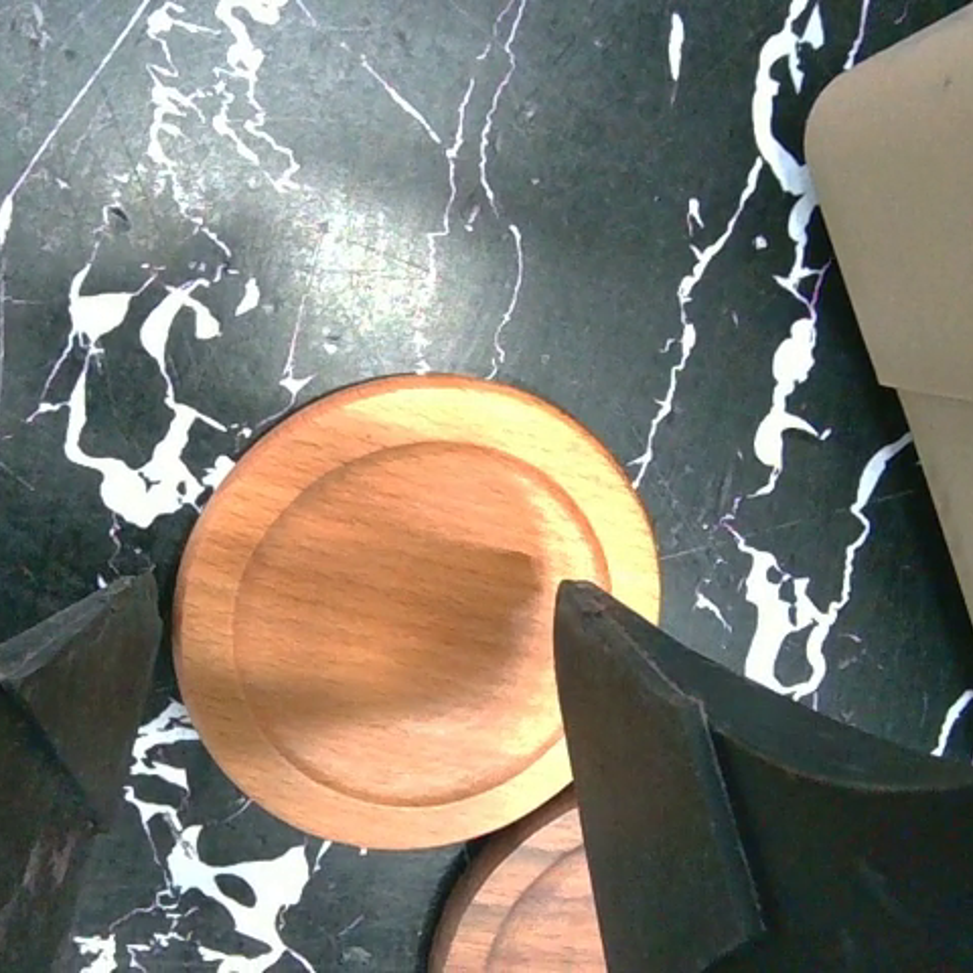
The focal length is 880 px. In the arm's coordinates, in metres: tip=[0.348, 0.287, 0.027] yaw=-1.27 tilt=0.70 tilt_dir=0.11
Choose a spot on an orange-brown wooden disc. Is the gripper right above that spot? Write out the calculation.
Orange-brown wooden disc: at (416, 609)
Going straight down, the gripper lands at: (344, 589)
Offset right in the picture ≈ 0.012 m
Offset up in the picture ≈ -0.004 m
Picture right, in the arm's axes = (cos(yaw), sin(yaw)) = (cos(-1.27), sin(-1.27)) = (0.296, -0.955)
Picture up, in the arm's axes = (-sin(yaw), cos(yaw)) = (0.955, 0.296)
Move = offset right · picture right + offset up · picture up = 0.012 · (0.296, -0.955) + (-0.004) · (0.955, 0.296) = (0.000, -0.013) m
Goal = tip + move = (0.348, 0.287) + (0.000, -0.013) = (0.348, 0.274) m
Length of the move = √(0.000² + (-0.013)²) = 0.013 m
Lined up (within 0.02 m)? 0.013 < 0.02, so yes
